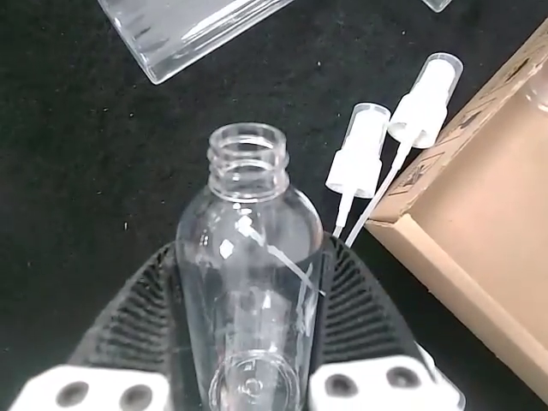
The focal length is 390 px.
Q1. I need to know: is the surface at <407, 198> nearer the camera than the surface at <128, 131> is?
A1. Yes.

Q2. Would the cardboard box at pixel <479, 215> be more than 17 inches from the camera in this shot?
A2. No.

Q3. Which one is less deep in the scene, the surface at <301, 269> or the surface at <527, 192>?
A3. The surface at <301, 269>.

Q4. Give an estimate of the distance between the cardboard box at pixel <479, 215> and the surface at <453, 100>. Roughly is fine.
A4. 2 inches.

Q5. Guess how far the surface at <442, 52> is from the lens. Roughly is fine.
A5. 8 inches.

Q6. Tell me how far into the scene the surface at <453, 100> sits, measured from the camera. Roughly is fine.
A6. 7 inches.

